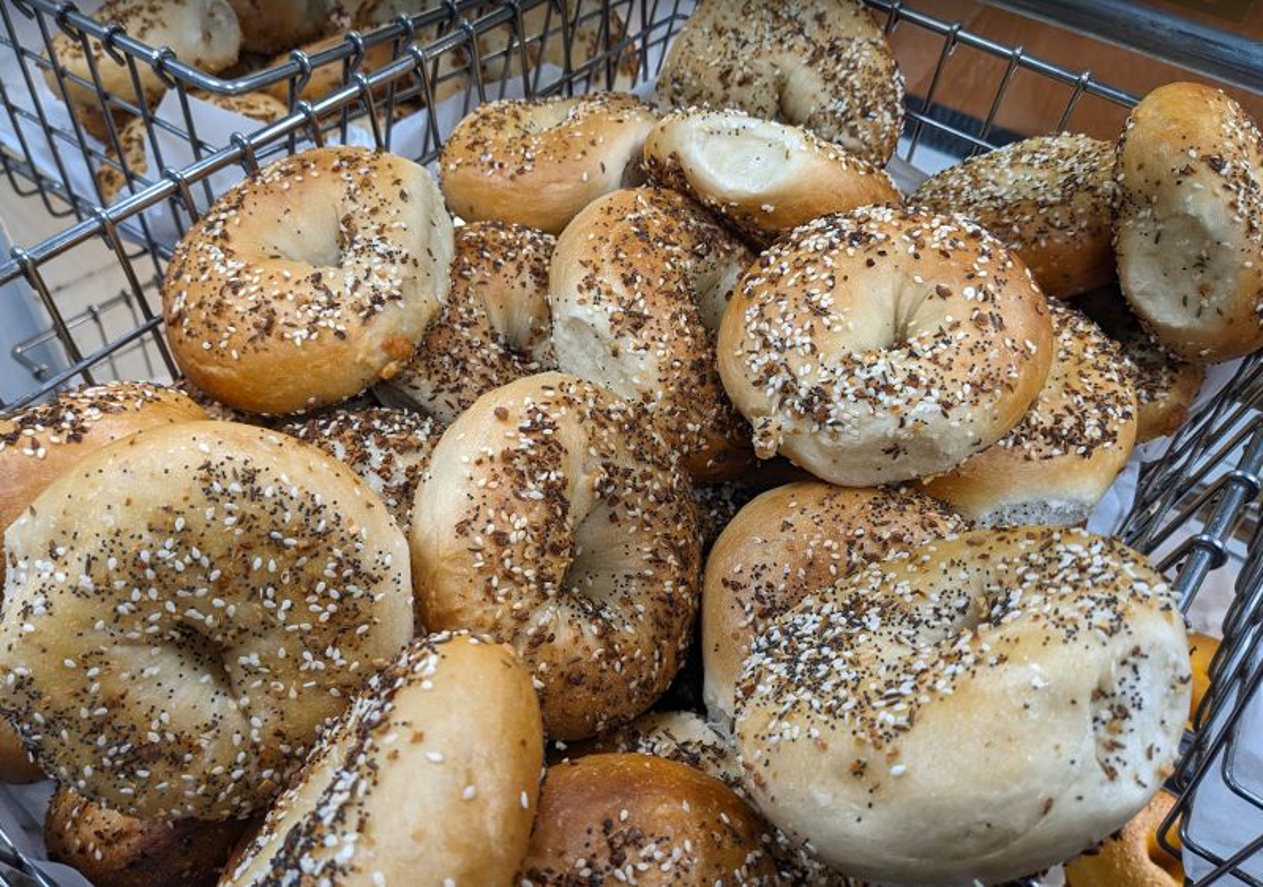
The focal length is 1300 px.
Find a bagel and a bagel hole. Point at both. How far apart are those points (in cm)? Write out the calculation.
Bagel: at (562, 546), depth ≈ 36.6 cm
Bagel hole: at (599, 559), depth ≈ 40.0 cm
Offset in the image plane ≈ 1.1 cm
Depth offset = 40.0 - 36.6 = 3.4 cm
Distance = √(offset in the image plane² + depth offset²) = √(1.1² + 3.4²) = 3.6 cm
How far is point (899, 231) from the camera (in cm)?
39.4
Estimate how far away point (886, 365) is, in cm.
37.2
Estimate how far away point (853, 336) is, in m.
0.380
